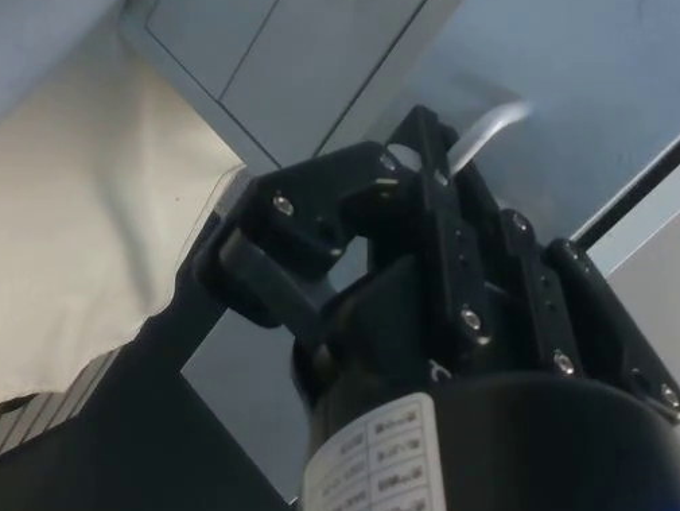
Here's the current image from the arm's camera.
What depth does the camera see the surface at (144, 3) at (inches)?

21.5 in

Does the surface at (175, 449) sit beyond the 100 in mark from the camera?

No

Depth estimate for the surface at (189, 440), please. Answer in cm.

119.8 cm

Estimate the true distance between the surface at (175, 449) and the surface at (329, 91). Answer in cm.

82.8 cm

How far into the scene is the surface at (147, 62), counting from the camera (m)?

0.613 m

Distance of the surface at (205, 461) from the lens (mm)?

1190 mm

